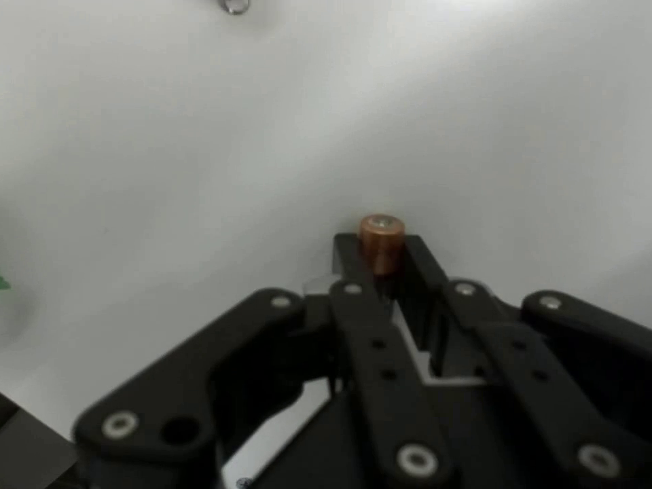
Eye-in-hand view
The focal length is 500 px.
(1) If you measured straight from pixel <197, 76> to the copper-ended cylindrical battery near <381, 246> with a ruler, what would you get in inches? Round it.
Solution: 3 in
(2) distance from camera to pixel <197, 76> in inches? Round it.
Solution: 6 in
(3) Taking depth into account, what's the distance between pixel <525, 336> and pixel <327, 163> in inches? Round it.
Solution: 3 in
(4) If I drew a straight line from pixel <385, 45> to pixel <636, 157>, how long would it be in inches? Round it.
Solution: 3 in
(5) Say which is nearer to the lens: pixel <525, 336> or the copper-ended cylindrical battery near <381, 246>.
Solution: pixel <525, 336>
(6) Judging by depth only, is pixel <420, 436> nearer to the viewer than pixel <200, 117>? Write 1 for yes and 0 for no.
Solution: 1
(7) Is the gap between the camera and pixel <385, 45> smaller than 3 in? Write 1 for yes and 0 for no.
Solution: 0
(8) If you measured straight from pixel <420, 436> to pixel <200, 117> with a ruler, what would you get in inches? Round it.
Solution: 4 in
